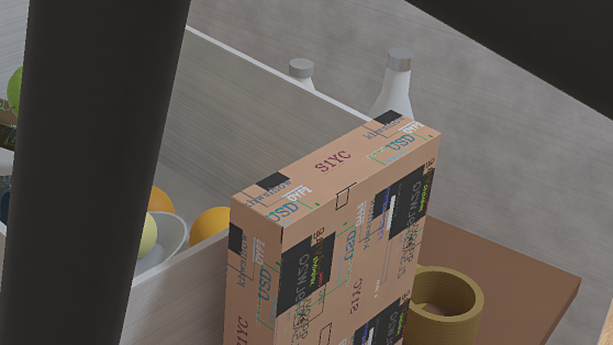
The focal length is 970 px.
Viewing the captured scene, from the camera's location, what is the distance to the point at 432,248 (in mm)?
1217

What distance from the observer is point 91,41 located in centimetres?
37.9

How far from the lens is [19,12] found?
1.297 metres

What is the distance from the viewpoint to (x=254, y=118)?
115.1 cm

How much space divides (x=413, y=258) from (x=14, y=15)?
67.0cm

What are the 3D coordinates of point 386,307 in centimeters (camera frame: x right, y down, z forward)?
(7.8, 13.2, 95.3)

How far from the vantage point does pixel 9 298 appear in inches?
18.67

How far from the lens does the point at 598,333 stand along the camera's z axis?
154.1 centimetres

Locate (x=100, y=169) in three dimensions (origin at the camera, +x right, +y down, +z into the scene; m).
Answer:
(-0.089, -0.001, 0.417)

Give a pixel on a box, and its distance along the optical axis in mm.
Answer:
[321,281], 827 mm

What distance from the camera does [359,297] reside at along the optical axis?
2.946 feet

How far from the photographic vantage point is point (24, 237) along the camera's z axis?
0.446 metres
